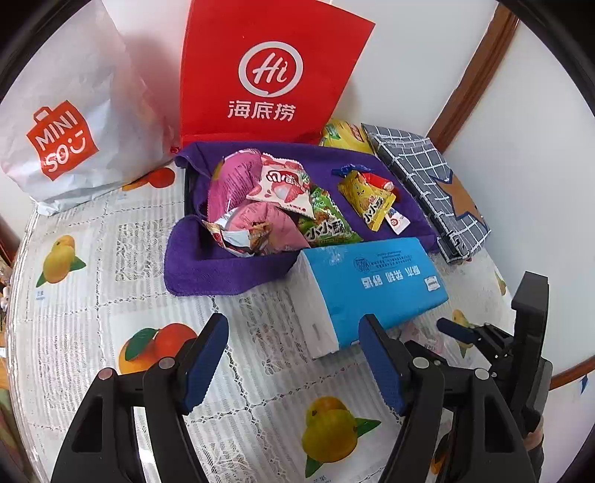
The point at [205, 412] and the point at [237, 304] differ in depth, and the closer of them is the point at [205, 412].
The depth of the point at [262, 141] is 313mm.
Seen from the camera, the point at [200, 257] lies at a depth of 187mm.
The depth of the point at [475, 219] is 407mm.
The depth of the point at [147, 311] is 176mm.
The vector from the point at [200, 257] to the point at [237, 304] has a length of 56mm.
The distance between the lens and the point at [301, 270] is 196mm.
